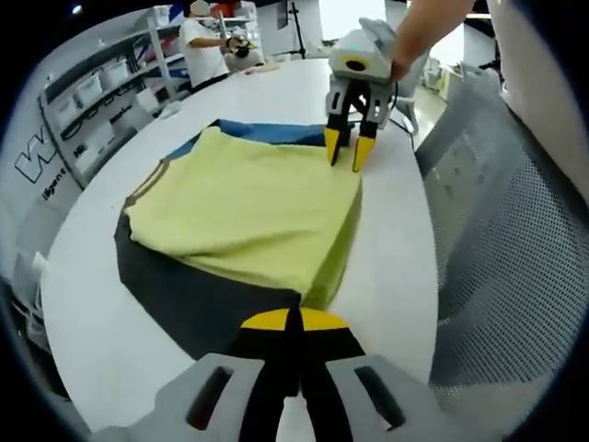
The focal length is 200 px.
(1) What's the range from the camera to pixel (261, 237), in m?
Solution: Depth: 0.198 m.
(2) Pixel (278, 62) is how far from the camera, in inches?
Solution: Maybe 54.6 in.
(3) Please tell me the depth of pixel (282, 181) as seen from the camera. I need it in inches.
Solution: That's 10.0 in.
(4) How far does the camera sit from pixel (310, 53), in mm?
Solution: The depth is 2167 mm.
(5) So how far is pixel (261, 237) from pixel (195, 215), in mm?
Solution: Around 107 mm.
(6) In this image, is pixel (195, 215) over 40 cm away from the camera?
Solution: no
